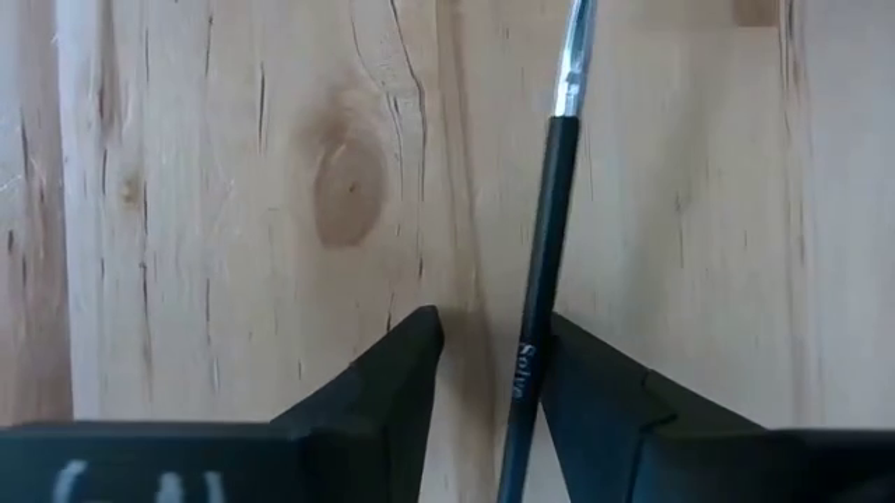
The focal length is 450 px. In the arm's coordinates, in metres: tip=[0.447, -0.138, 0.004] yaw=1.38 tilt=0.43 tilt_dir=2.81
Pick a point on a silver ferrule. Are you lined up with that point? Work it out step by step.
Silver ferrule: pixel (572, 67)
Where the gripper would land: (492, 334)
Offset right in the image ≈ 0.012 m
Offset up in the image ≈ 0.053 m
Image right, in the arm's axes = (cos(yaw), sin(yaw)) = (cos(1.38), sin(1.38)) = (0.190, 0.982)
Image up, in the arm's axes = (-sin(yaw), cos(yaw)) = (-0.982, 0.190)
Move = offset right × image right + offset up × image up = 0.012 × (0.190, 0.982) + 0.053 × (-0.982, 0.190) = (-0.050, 0.022) m
Target = tip + move = (0.447, -0.138) + (-0.050, 0.022) = (0.397, -0.116) m
Distance to move = √((-0.050)² + 0.022²) = 0.055 m
Lined up (within 0.02 m)? 0.055 ≥ 0.02, so no
